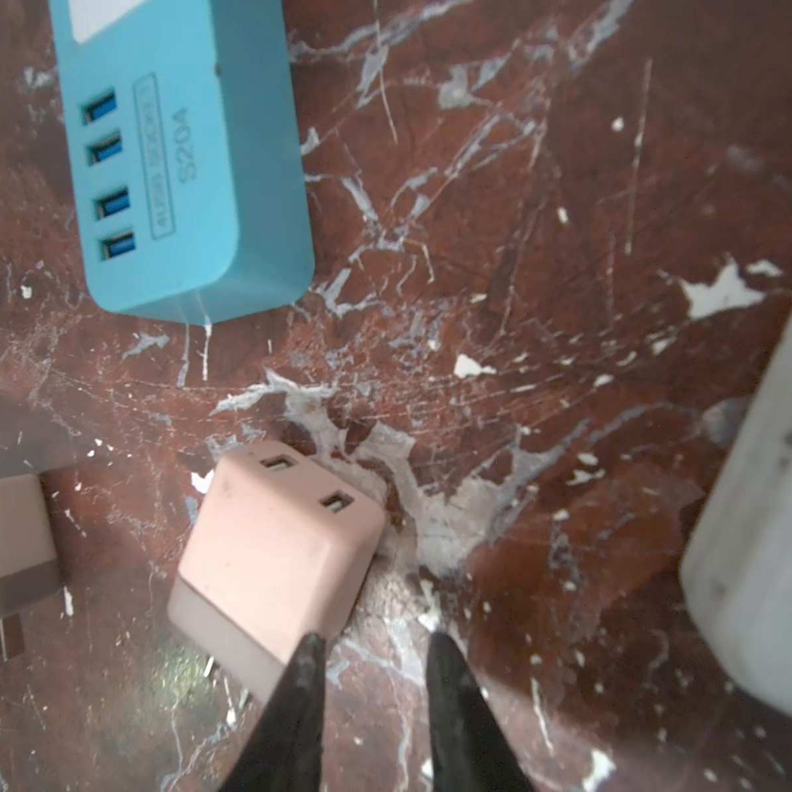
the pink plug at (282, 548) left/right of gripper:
Left.
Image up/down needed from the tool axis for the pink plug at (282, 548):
Up.
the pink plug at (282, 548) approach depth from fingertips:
0.014 metres.
